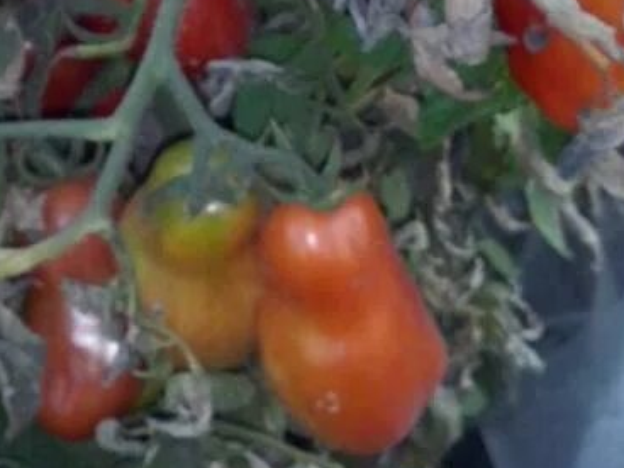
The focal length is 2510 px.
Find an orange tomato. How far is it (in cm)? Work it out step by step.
Pixel: (195, 263)
Edge pixels: (160, 156), (231, 367)
Size in the image = sqrt((231 - 160)^2 + (367 - 156)^2) = 223 px
Real size: about 6.7 cm
Distance = focal length * real size / size in the image = 2510 * 6.7 / 223 = 75.4 cm
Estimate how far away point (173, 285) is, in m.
0.75
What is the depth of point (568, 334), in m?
1.07
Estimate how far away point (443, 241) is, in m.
0.87
